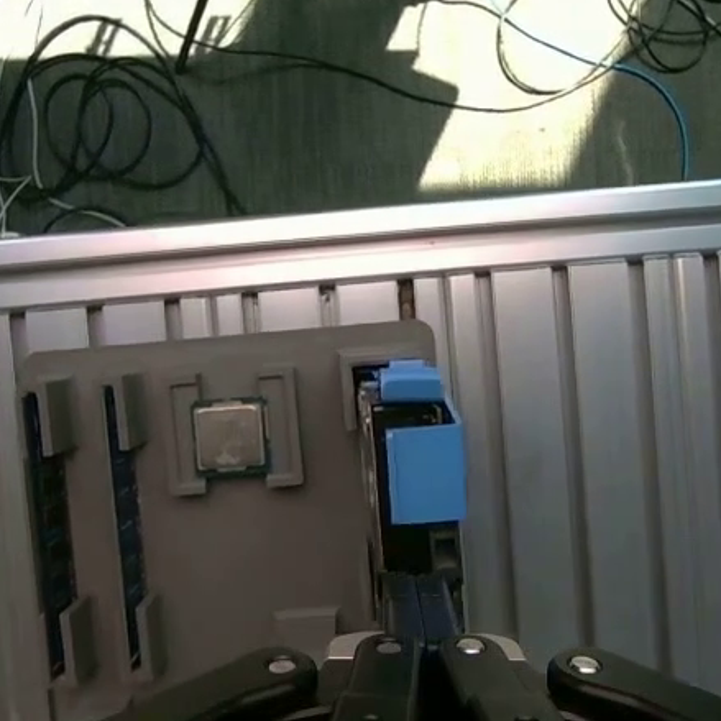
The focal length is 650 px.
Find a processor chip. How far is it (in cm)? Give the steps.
Pixel: (230, 437)
Edge pixels: (228, 401), (231, 472)
Size in the image = sqrt((231 - 228)^2 + (472 - 401)^2) = 71 px
Actual size ≈ 3.4 cm
Depth = focal length * actual size / size in the image = 650 * 3.4 / 71 = 31.1 cm
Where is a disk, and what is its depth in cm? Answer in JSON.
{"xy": [424, 468], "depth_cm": 17.4}
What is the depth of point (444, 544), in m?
0.179
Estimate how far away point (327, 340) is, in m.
0.324
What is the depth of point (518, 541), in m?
0.336
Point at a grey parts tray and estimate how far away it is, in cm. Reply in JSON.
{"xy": [278, 575], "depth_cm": 32.6}
